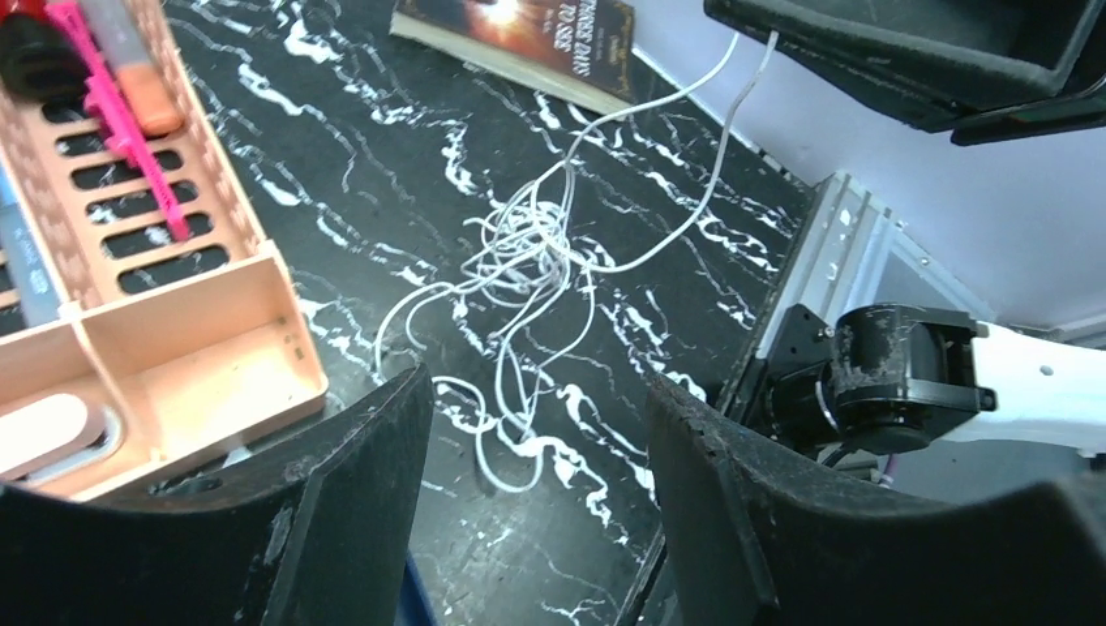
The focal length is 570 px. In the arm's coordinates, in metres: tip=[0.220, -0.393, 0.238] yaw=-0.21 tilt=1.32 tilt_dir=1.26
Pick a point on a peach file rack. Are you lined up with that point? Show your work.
Peach file rack: at (185, 357)
Going straight down, the gripper lands at: (403, 487)
Error right in the image ≈ -0.128 m
Error up in the image ≈ 0.063 m
Image right, in the arm's axes = (cos(yaw), sin(yaw)) = (cos(-0.21), sin(-0.21)) = (0.978, -0.208)
Image up, in the arm's axes = (-sin(yaw), cos(yaw)) = (0.208, 0.978)
Move = error right * image right + error up * image up = -0.128 * (0.978, -0.208) + 0.063 * (0.208, 0.978) = (-0.112, 0.088) m
Target = tip + move = (0.220, -0.393) + (-0.112, 0.088) = (0.108, -0.305) m
Length of the move = sqrt((-0.112)^2 + 0.088^2) = 0.142 m
Lined up (within 0.02 m)? 0.142 >= 0.02, so no
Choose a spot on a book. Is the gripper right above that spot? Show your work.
Book: at (554, 44)
Going straight down, the gripper lands at: (403, 487)
Error right in the image ≈ 0.089 m
Error up in the image ≈ 0.373 m
Image right, in the arm's axes = (cos(yaw), sin(yaw)) = (cos(-0.21), sin(-0.21)) = (0.978, -0.208)
Image up, in the arm's axes = (-sin(yaw), cos(yaw)) = (0.208, 0.978)
Move = error right * image right + error up * image up = 0.089 * (0.978, -0.208) + 0.373 * (0.208, 0.978) = (0.165, 0.346) m
Target = tip + move = (0.220, -0.393) + (0.165, 0.346) = (0.385, -0.047) m
Length of the move = sqrt(0.165^2 + 0.346^2) = 0.383 m
Lined up (within 0.02 m)? 0.383 >= 0.02, so no
